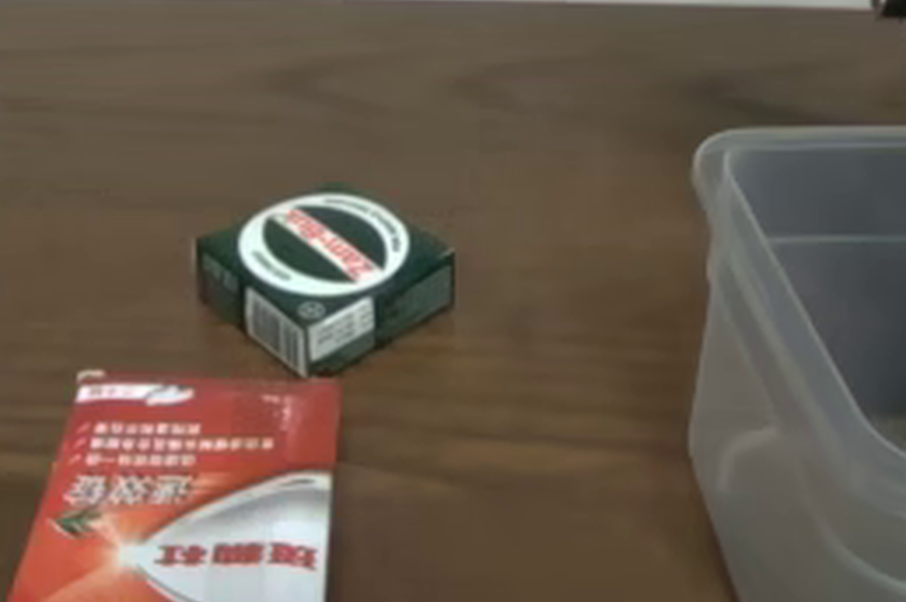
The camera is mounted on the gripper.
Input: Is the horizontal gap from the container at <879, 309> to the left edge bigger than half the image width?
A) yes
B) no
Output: A
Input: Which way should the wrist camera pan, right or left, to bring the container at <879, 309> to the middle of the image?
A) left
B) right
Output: B
